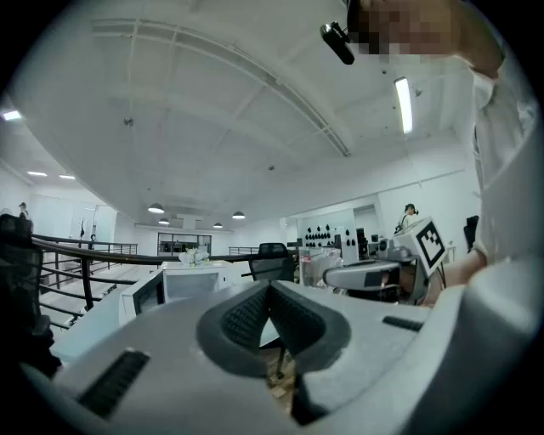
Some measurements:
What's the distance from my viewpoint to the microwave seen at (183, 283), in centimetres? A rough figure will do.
68
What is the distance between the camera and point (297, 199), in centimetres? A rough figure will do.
418
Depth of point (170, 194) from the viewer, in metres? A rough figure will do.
4.39
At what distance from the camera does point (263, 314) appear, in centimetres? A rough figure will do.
9
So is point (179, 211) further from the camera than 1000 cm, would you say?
nope
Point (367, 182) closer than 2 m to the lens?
nope
